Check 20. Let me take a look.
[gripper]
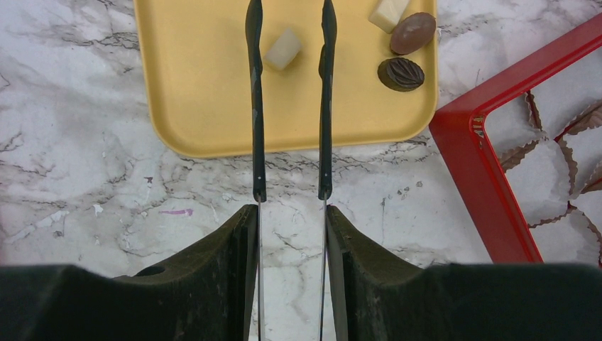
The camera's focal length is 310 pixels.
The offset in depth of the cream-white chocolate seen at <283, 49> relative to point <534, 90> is -5 cm.
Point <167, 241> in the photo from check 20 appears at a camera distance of 25 cm.
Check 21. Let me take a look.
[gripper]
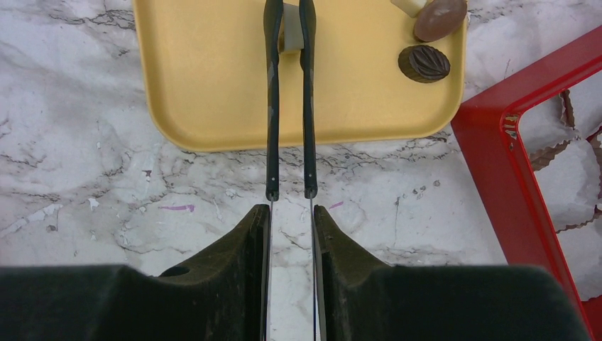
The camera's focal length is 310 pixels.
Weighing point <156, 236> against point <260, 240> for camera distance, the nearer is point <260, 240>.
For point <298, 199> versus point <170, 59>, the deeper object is point <298, 199>.
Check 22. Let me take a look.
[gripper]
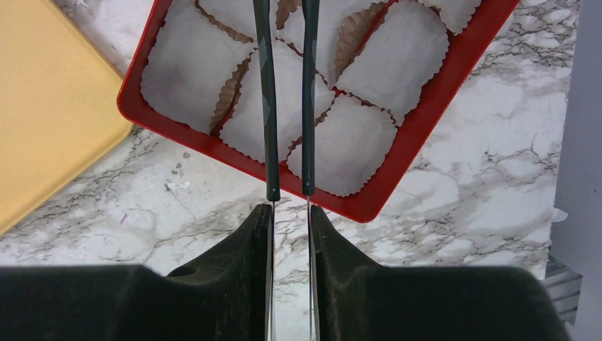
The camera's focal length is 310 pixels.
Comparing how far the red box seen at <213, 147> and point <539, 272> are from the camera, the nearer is the red box seen at <213, 147>.
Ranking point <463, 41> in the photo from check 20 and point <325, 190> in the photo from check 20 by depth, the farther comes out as point <463, 41> in the photo from check 20.
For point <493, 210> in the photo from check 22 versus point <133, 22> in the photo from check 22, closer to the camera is point <133, 22> in the photo from check 22.
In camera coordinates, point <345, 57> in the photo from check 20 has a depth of 24 cm.
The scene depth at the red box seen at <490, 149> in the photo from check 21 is 21 cm.
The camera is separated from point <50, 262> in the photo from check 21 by 23 cm.
